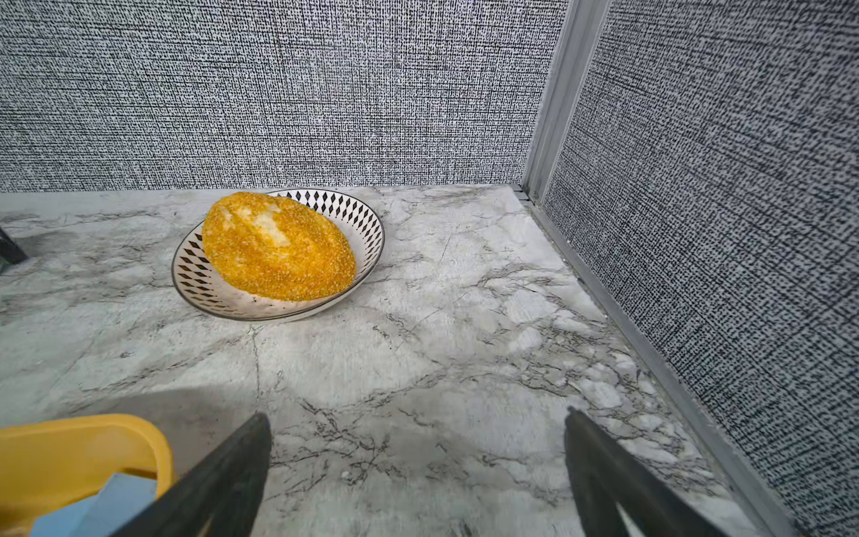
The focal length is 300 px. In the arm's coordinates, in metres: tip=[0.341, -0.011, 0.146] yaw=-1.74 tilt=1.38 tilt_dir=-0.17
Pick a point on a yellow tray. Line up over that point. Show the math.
Yellow tray: pixel (73, 459)
Going straight down, the gripper lands: below the image
Error right in the image ≈ -0.181 m
Error up in the image ≈ 0.020 m
Image right, in the arm's axes = (cos(yaw), sin(yaw)) = (cos(-1.74), sin(-1.74)) = (-0.168, -0.986)
Image up, in the arm's axes = (-sin(yaw), cos(yaw)) = (0.986, -0.168)
Move = error right * image right + error up * image up = -0.181 * (-0.168, -0.986) + 0.020 * (0.986, -0.168) = (0.050, 0.175) m
Target = tip + move = (0.341, -0.011) + (0.050, 0.175) = (0.391, 0.164) m
Distance to move = sqrt(0.050^2 + 0.175^2) = 0.182 m
Lined up before the move (within 0.02 m)? 0.182 >= 0.02, so no
